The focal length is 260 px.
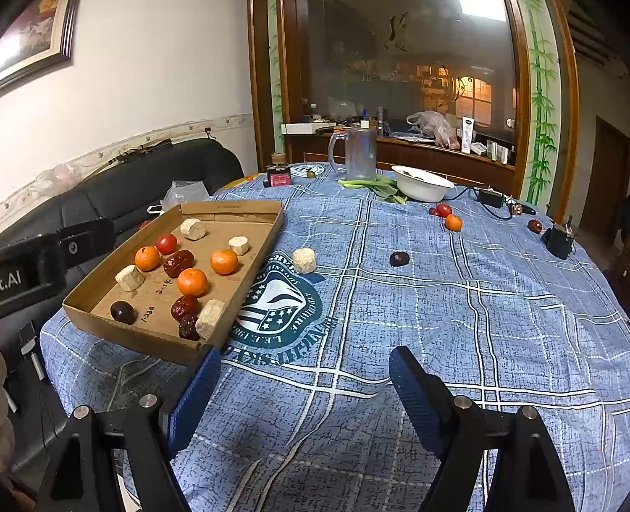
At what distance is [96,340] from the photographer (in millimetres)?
185

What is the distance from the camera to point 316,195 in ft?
1.845

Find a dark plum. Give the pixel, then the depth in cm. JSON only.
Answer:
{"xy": [399, 259], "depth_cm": 31.3}

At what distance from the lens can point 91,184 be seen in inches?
31.52

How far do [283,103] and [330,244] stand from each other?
1.302 m

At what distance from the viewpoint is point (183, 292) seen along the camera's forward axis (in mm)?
249

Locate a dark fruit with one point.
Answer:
(535, 225)

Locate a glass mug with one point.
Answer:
(360, 154)

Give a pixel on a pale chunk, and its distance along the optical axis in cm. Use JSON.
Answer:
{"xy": [305, 260], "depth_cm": 29.9}

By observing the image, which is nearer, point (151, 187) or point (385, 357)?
point (385, 357)

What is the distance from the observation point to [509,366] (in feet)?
0.554

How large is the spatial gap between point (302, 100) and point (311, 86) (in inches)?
4.55

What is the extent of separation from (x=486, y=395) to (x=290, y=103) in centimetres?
155.2

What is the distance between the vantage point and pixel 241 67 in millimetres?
1460

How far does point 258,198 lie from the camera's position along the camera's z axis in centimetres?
51.9

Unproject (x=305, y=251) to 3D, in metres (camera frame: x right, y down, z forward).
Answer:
(-0.012, -0.006, 0.310)

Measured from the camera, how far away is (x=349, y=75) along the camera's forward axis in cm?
117.5

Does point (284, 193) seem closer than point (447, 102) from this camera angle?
Yes

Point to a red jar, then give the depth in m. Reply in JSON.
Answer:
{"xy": [279, 176], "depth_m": 0.597}

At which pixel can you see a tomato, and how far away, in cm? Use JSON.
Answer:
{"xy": [443, 210], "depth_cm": 45.7}

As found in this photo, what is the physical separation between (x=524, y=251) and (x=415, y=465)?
431mm

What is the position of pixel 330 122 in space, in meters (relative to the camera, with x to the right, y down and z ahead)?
(0.093, -0.741, 1.296)

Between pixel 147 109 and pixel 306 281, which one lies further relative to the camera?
pixel 147 109
